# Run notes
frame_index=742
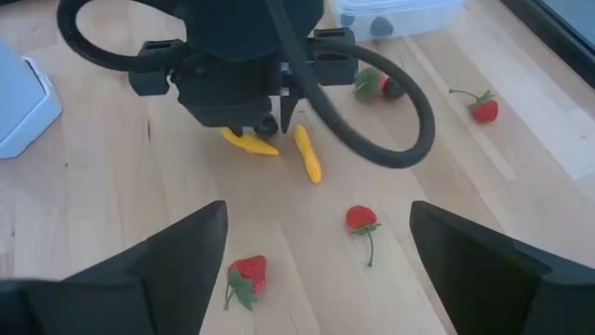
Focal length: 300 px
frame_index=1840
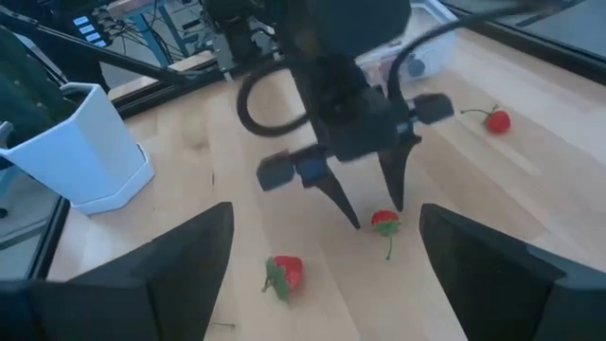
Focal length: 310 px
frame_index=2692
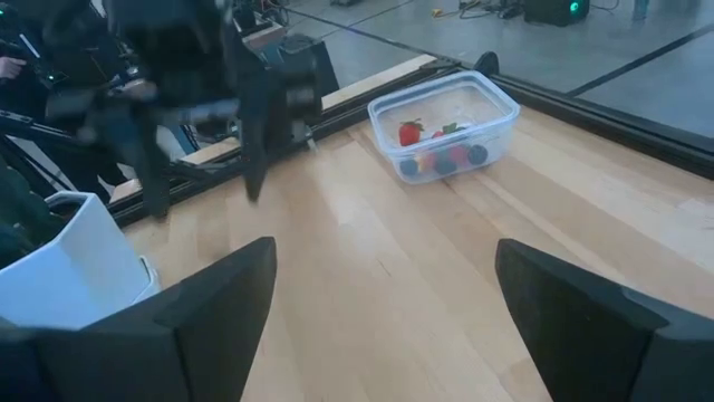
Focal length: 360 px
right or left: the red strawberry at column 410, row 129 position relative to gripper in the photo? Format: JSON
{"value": "right"}

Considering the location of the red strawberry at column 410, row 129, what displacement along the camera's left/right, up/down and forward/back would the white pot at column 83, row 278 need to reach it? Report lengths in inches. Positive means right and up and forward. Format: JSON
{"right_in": 13.8, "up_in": 7.1, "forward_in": 7.1}

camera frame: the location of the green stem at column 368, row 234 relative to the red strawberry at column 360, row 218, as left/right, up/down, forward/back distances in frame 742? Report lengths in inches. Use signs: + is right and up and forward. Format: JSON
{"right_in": 0.3, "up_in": -0.6, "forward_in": 0.0}

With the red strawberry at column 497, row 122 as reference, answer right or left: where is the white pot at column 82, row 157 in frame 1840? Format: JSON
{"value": "left"}

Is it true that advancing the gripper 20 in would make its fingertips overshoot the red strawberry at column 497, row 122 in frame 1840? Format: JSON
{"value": true}

